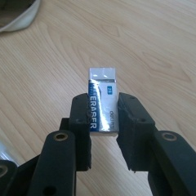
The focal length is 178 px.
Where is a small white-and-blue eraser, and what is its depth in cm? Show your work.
Location: (102, 101)
Edges: (102, 68), (104, 134)
Apparent span = √((104 − 102)² + (134 − 68)²) = 66 px
Physical span ≈ 3.7 cm
Depth = focal length × physical span / apparent span = 178 × 3.7 / 66 = 10.0 cm
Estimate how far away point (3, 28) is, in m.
0.23
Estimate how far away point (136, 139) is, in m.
0.07
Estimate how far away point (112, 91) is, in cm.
9.5
